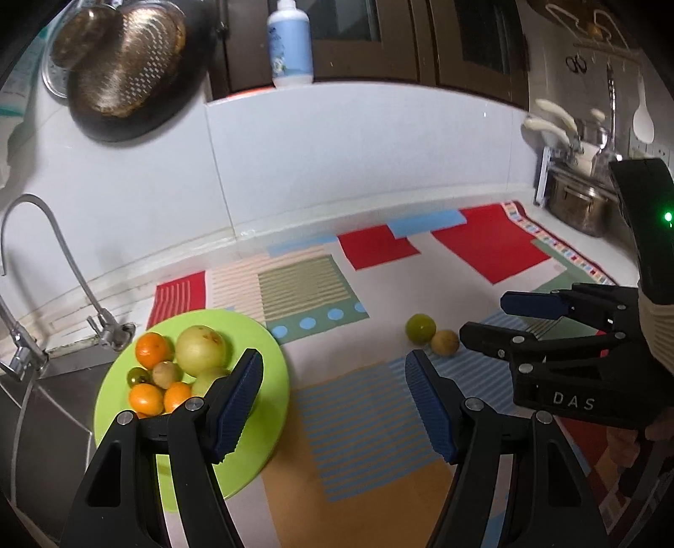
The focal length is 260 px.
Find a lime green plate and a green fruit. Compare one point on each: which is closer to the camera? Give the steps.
Lime green plate: pixel (260, 434), depth ≈ 16.3 cm
Green fruit: pixel (420, 328), depth ≈ 22.5 cm
Comparison: 16.3 < 22.5
Answer: lime green plate
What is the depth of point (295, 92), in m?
0.272
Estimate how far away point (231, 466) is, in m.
0.142
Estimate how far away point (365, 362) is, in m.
0.227
